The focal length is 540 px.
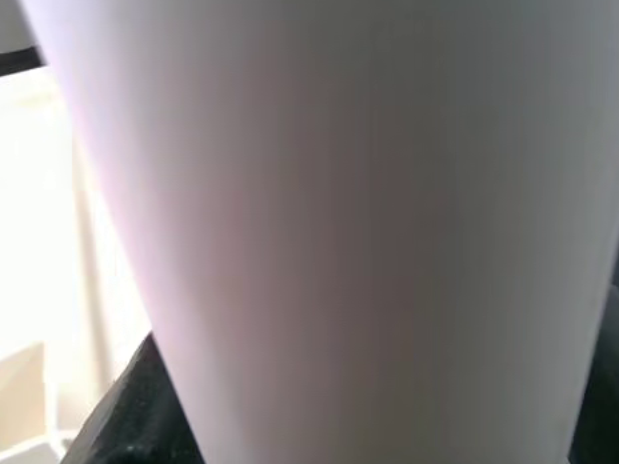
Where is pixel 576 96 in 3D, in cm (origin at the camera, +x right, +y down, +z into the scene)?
(2.3, -1.1, 4.5)

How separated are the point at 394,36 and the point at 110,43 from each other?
0.078 ft

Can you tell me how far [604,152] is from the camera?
4.9 centimetres

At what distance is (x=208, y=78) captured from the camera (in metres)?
0.045

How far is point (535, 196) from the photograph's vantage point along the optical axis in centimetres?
4.8

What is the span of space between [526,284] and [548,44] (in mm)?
23

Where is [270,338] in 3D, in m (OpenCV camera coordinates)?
(-0.004, 0.011, 0.056)

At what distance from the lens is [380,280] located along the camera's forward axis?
5.1 centimetres

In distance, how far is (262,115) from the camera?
1.78 inches

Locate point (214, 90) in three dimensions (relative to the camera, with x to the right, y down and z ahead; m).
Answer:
(-0.008, -0.012, 0.045)

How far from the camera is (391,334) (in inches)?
2.11

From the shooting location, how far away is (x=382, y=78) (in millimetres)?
43

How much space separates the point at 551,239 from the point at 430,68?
0.070 feet

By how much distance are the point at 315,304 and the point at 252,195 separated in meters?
0.013

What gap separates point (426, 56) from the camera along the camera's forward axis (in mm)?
42

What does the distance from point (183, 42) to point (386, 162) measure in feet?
0.062

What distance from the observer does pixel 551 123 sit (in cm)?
4.5
